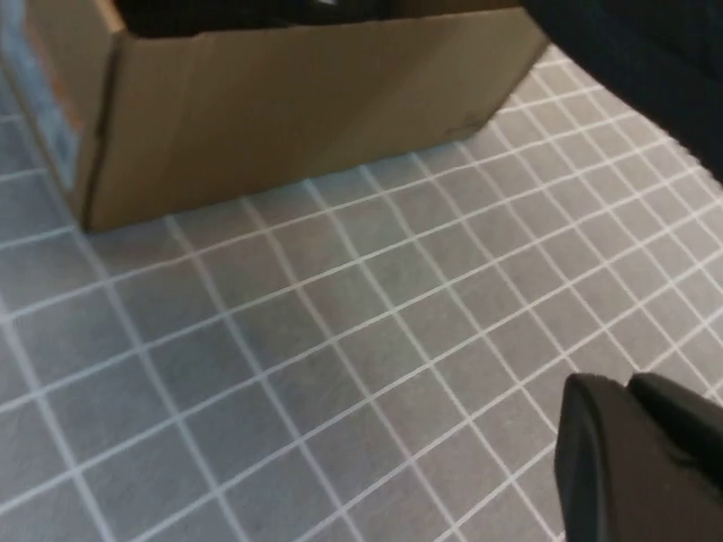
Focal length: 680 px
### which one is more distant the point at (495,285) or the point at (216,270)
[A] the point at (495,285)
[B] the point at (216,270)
A

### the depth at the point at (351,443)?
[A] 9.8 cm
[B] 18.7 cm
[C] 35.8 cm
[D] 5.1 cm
C

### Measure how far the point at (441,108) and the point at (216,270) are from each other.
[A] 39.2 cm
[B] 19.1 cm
B

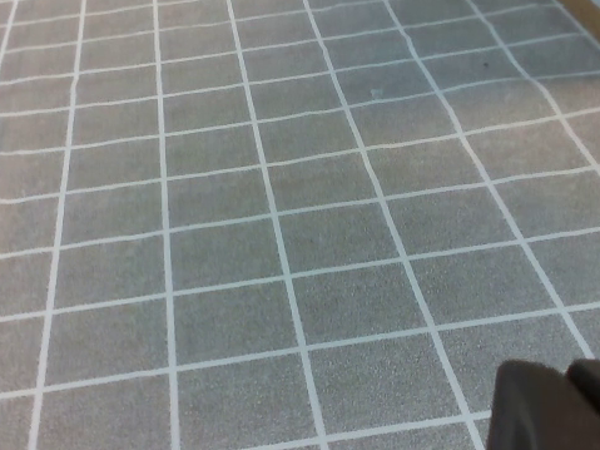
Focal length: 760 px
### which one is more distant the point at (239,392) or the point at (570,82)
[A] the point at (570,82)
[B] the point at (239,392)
A

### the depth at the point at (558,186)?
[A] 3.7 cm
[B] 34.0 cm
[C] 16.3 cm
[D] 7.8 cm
B

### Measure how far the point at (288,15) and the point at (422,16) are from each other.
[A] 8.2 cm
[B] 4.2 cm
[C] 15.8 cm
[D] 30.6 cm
A

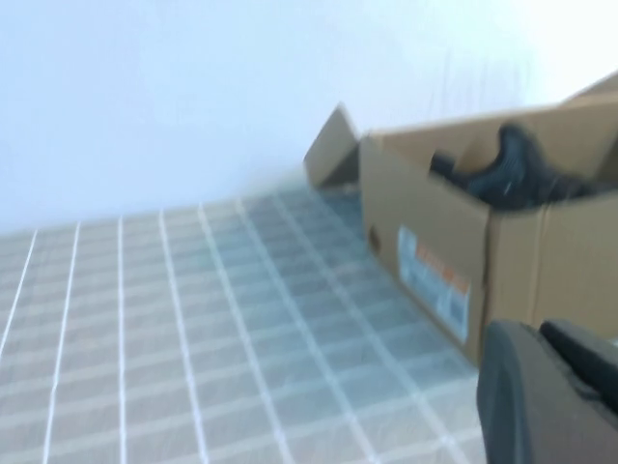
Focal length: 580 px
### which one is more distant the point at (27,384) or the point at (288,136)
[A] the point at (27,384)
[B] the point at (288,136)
B

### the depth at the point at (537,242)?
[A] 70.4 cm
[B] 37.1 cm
B

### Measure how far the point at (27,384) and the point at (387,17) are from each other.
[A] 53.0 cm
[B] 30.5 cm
A

